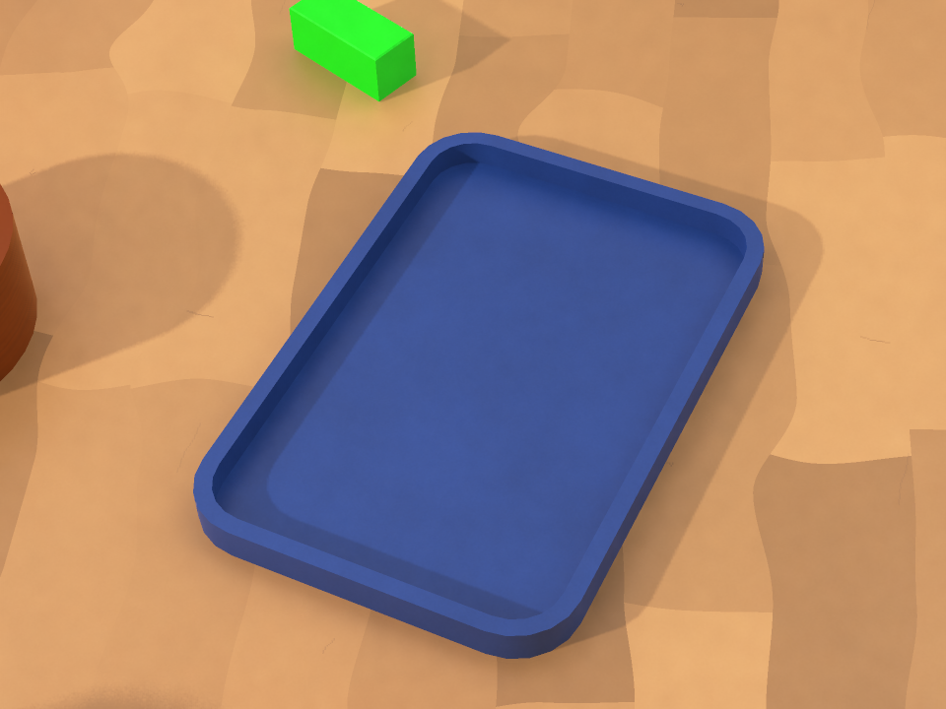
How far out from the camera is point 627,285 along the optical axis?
0.814m

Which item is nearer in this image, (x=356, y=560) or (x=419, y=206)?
(x=356, y=560)

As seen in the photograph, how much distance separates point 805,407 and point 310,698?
21.9cm

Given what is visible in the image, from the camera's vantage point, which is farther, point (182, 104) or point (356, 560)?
point (182, 104)

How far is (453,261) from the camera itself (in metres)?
0.825

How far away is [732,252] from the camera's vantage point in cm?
82.3

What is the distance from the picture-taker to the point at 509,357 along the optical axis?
0.790 metres

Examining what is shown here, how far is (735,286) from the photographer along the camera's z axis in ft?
2.612

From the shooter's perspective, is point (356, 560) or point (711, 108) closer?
point (356, 560)

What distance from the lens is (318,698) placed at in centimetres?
69.7

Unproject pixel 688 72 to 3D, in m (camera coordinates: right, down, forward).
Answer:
(0.094, -0.124, 0.900)

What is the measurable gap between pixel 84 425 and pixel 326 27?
8.65 inches

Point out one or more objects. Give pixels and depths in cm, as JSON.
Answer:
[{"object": "block", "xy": [355, 44], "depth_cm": 88.3}]

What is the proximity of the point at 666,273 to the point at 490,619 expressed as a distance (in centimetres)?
18.5

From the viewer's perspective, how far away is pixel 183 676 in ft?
2.311

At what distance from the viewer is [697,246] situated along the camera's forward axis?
0.826 metres

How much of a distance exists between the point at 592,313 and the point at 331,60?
18.5cm

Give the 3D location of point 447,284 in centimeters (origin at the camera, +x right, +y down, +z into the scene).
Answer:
(-1.0, -2.8, 81.7)
